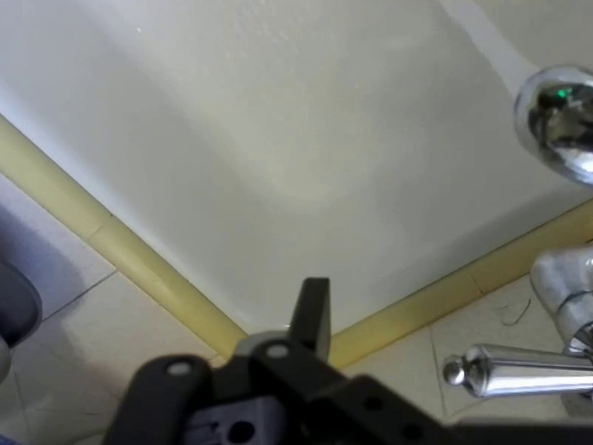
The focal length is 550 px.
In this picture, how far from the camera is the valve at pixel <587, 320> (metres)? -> 0.218 m
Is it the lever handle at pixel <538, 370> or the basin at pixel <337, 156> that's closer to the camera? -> The lever handle
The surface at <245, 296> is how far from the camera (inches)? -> 19.0 in
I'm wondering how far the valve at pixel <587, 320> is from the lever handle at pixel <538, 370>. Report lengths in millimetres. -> 37 mm
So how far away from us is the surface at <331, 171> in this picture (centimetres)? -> 55.9 cm
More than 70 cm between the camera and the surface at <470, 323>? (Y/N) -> N
